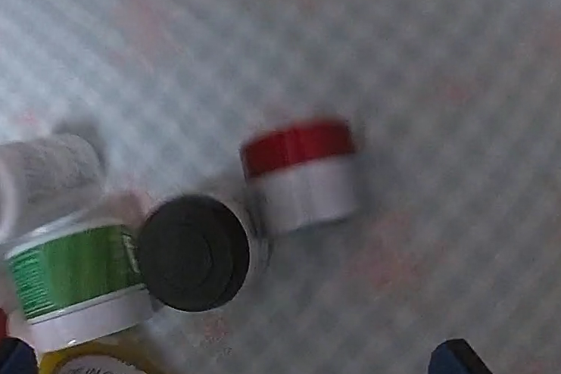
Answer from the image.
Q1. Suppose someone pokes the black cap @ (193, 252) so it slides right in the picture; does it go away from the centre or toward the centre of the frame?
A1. Toward the centre

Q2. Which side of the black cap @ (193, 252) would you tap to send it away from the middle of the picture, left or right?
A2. Right

